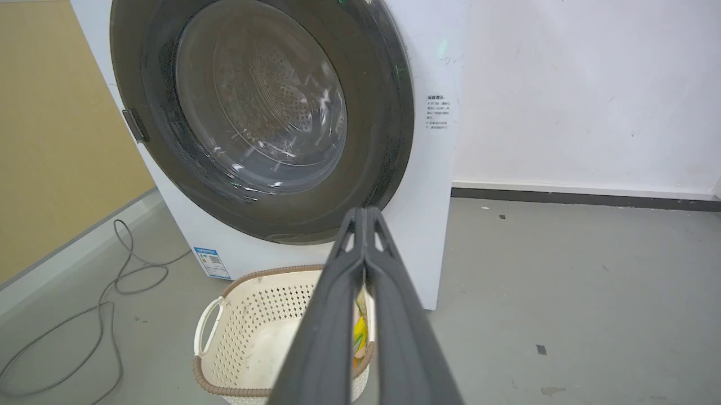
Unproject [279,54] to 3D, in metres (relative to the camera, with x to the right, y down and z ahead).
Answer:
(-0.119, -0.222, 0.417)

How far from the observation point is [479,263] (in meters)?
0.758

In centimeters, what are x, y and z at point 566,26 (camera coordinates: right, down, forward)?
(53.3, -44.6, 67.9)

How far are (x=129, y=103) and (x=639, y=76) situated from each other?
117.7 centimetres

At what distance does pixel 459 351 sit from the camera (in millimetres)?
563

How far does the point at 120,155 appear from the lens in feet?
3.313

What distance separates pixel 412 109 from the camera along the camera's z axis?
34.0 cm

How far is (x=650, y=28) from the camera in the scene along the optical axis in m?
0.638

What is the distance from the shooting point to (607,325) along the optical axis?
0.574 m

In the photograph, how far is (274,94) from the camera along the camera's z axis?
46.6 centimetres

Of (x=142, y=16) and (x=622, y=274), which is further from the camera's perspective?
(x=622, y=274)

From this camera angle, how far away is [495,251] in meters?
0.789

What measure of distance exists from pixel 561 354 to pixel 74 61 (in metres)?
1.534

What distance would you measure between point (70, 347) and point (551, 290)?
1.188 meters

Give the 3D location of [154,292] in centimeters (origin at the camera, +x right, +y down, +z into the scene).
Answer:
(-58.0, 26.2, 77.1)

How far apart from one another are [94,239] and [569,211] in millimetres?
1651

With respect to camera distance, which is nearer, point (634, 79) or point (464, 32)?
point (464, 32)

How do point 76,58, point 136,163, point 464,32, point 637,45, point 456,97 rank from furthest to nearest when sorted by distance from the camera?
point 136,163, point 76,58, point 637,45, point 456,97, point 464,32

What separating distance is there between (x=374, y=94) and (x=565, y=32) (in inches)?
26.89

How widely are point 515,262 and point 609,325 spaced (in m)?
0.233

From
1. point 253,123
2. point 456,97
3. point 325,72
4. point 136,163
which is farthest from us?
point 136,163

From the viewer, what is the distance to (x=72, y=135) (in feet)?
2.794

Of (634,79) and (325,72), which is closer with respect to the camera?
(325,72)
